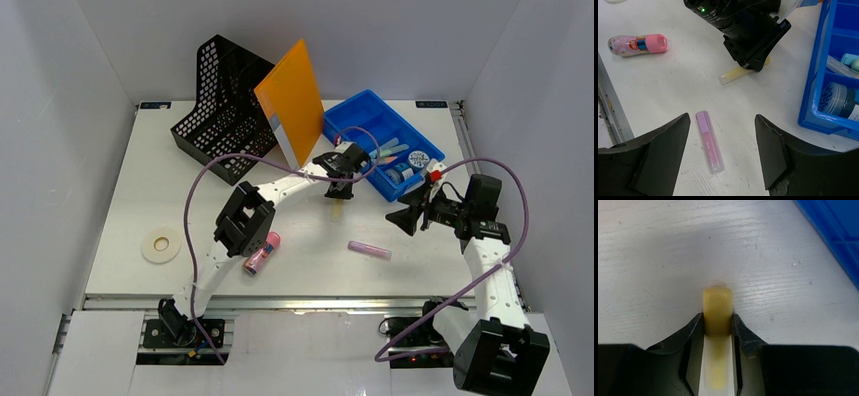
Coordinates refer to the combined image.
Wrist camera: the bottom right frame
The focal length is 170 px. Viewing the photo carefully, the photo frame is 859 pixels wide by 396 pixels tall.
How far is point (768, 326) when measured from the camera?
0.159m

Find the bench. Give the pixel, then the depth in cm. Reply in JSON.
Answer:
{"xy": [656, 260], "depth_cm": 13.1}

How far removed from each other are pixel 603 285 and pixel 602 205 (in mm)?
60

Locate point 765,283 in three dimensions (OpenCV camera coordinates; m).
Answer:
(0.032, -0.013, 0.145)

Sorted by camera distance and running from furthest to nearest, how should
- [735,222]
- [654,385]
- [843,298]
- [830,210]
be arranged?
1. [843,298]
2. [735,222]
3. [830,210]
4. [654,385]

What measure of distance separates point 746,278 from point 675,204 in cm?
7.9

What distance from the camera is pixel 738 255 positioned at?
0.136m

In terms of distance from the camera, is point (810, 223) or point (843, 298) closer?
point (810, 223)

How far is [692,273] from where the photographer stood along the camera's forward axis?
0.137m

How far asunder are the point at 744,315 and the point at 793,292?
4.9cm

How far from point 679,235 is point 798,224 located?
0.311 ft

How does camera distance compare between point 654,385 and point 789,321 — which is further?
point 789,321

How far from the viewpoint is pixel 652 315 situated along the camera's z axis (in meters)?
0.145

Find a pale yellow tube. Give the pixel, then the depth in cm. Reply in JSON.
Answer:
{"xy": [717, 303], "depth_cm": 12.9}

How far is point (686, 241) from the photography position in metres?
0.129

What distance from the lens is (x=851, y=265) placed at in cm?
13.4

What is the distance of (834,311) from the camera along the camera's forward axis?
160mm

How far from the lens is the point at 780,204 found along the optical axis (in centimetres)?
12.6

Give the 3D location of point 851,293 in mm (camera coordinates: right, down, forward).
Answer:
(116, -4, 156)

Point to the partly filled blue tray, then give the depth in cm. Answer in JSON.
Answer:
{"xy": [845, 229], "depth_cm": 11.0}
